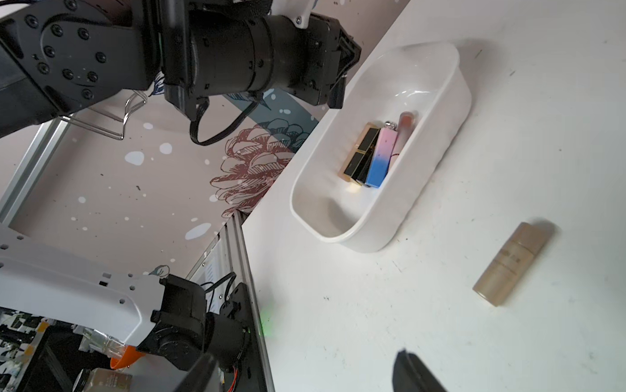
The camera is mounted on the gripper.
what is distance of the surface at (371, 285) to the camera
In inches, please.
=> About 13 in
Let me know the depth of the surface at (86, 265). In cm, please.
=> About 33 cm
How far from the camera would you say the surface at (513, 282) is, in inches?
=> About 9 in
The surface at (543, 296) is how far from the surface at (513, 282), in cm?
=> About 2 cm
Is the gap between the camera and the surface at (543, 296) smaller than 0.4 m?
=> Yep
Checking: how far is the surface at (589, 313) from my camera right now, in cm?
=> About 20 cm
